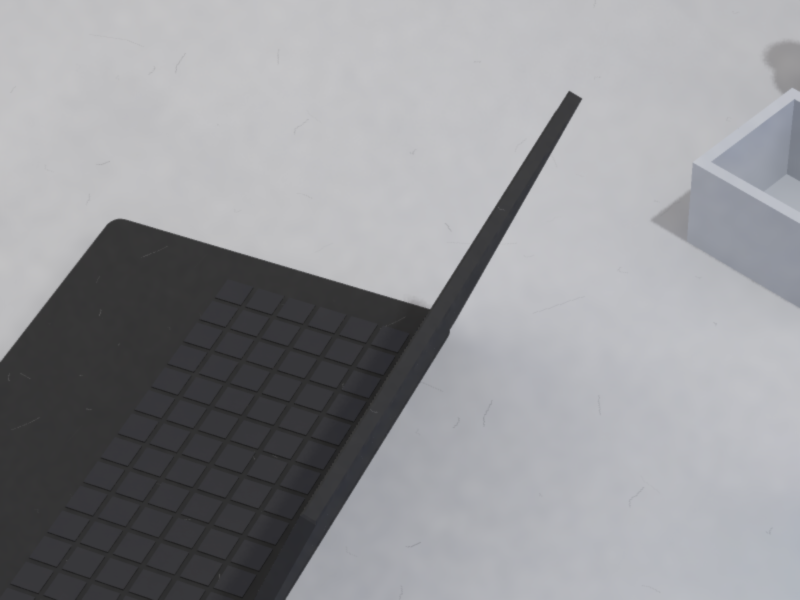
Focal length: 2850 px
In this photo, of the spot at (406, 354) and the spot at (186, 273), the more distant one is the spot at (186, 273).
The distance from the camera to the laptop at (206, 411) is 5.0 feet.
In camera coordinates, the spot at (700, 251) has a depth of 5.3 feet.
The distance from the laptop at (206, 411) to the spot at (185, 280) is 0.3 feet.
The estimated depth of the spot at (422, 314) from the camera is 5.1 feet.
